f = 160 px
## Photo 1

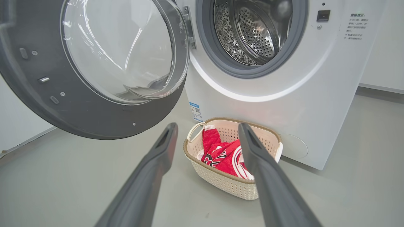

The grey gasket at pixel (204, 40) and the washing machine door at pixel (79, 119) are 0.452 m apart.
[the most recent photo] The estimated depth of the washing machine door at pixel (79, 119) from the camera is 0.302 m.
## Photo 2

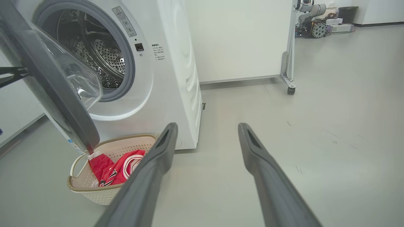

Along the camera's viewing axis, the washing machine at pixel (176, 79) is 0.493 m out.
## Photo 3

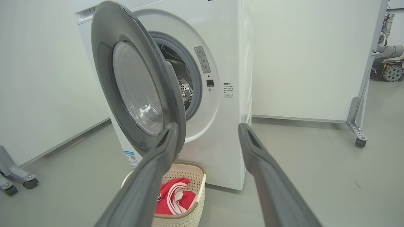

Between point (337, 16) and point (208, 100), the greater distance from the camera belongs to point (337, 16).
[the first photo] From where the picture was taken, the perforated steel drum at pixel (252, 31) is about 0.443 m away.
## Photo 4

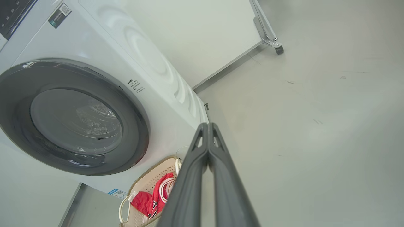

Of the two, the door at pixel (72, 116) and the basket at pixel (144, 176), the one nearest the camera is the door.
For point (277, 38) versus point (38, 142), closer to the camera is point (38, 142).
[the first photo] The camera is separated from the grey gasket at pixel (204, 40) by 0.538 m.
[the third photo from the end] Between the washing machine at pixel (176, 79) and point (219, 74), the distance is 0.668 m.
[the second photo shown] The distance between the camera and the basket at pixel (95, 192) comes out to 0.475 m.
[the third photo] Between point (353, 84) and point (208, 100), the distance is 0.895 m.
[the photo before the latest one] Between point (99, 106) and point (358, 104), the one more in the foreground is point (358, 104).
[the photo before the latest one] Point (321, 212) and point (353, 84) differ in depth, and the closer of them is point (321, 212).
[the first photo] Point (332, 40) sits 0.308 m from the camera.
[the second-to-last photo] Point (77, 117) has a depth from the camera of 1.130 m.
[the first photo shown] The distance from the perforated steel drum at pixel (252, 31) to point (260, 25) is 0.029 m.
